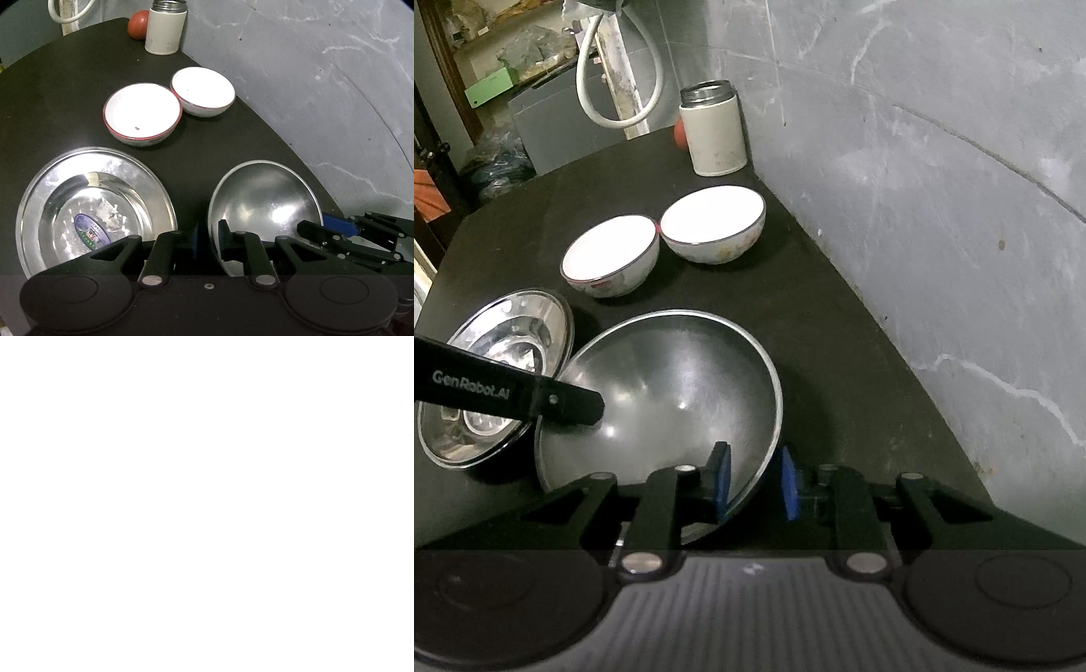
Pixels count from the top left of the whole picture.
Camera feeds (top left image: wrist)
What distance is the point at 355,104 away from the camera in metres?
0.172

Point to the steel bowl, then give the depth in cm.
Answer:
[263,201], 19.4 cm

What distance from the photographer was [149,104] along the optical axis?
0.200 metres

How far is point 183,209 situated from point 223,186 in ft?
0.188

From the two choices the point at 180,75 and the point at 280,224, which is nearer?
the point at 280,224

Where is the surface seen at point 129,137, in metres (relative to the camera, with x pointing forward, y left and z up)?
(0.176, 0.078, 0.039)

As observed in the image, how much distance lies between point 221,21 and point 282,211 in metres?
0.287

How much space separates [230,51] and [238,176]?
21.4cm

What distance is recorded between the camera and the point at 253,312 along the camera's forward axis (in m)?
0.044

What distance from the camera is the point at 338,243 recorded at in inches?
5.00

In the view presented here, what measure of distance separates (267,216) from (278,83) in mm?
183

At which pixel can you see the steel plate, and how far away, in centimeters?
[64, 181], 15.3 centimeters

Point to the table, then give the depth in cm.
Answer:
(64,90), 21.7 cm

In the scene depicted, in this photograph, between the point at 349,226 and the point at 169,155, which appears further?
the point at 169,155

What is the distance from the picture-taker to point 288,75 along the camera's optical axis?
219 millimetres

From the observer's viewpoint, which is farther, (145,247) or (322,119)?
(322,119)

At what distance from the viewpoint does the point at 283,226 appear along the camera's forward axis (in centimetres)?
18.9

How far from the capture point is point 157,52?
11.54 inches

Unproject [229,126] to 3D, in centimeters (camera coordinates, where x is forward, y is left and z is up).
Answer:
(26.4, -2.8, 7.1)

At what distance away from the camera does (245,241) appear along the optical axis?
0.095 meters
